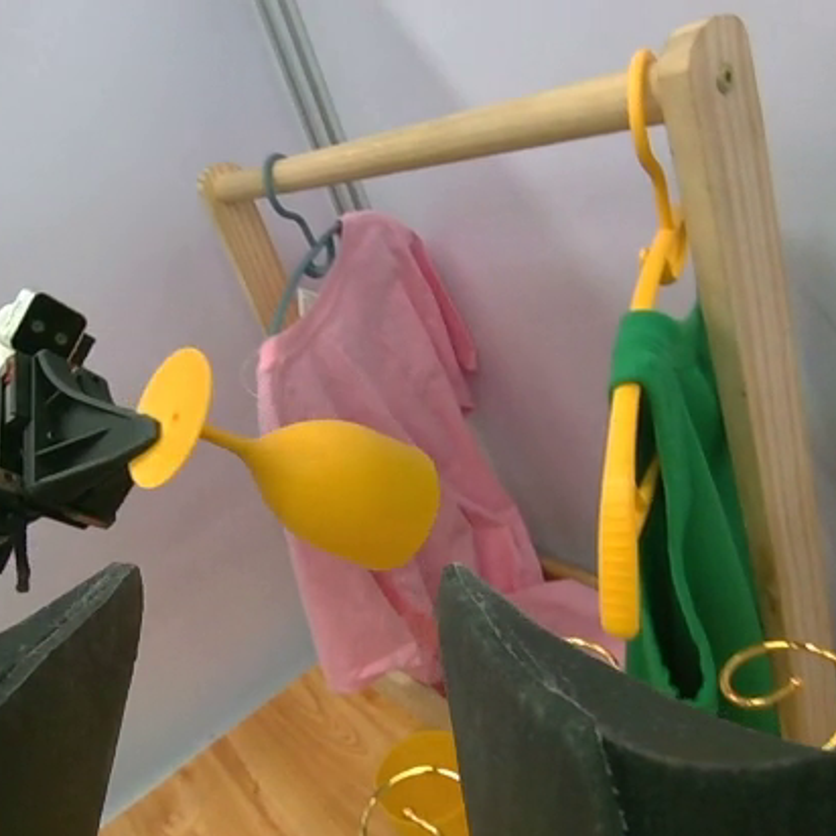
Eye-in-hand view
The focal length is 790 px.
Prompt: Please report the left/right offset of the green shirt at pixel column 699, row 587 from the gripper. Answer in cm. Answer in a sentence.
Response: Laterally, the green shirt lies away from the gripper tips by 21.3 cm right.

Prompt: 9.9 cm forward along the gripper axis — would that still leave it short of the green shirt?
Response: yes

